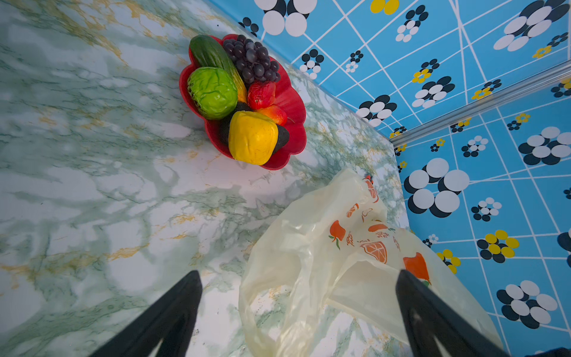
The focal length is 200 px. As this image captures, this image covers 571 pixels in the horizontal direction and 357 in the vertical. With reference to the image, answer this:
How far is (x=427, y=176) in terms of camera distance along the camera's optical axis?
0.83 metres

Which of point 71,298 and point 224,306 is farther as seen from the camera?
point 224,306

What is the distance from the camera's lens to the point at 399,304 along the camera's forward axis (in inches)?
3.48

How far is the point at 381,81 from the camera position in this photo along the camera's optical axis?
66.7 cm

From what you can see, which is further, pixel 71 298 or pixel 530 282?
pixel 530 282

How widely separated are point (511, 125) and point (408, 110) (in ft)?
1.04

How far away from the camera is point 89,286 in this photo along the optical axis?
207mm

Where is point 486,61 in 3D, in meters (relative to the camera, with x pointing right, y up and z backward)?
(0.564, 0.292, -0.599)

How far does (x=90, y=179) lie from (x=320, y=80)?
595 millimetres

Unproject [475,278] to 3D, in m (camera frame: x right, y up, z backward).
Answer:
(0.569, -0.343, -0.645)

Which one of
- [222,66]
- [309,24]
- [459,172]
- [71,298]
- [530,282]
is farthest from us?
[459,172]

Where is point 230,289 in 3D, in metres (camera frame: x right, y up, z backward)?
(-0.100, -0.170, -0.294)

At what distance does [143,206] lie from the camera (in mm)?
255

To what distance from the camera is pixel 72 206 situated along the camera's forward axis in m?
0.21

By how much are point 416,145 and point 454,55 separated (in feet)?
1.27

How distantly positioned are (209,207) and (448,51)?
72.4 centimetres

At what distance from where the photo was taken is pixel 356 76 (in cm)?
64.7

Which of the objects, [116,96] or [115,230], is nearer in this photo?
[115,230]

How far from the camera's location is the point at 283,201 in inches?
16.07

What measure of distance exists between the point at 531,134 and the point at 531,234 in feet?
0.96

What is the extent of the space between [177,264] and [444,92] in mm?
882

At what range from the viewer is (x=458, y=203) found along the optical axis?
728 millimetres

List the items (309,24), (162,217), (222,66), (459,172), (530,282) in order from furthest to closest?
(459,172), (530,282), (309,24), (222,66), (162,217)
